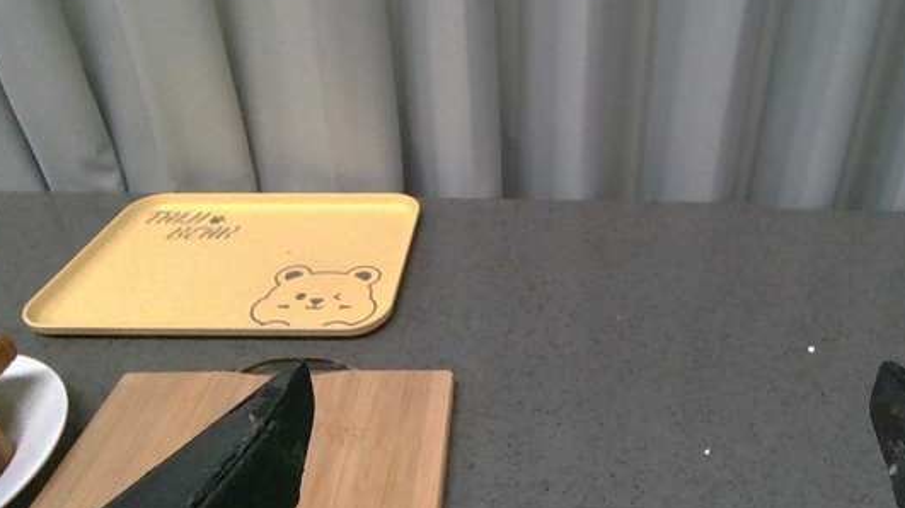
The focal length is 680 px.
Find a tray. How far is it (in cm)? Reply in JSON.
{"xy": [254, 265], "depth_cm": 63.8}
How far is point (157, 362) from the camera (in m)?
0.526
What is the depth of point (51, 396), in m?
0.452
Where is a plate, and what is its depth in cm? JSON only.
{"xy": [28, 398], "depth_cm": 45.7}
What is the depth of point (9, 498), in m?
0.391
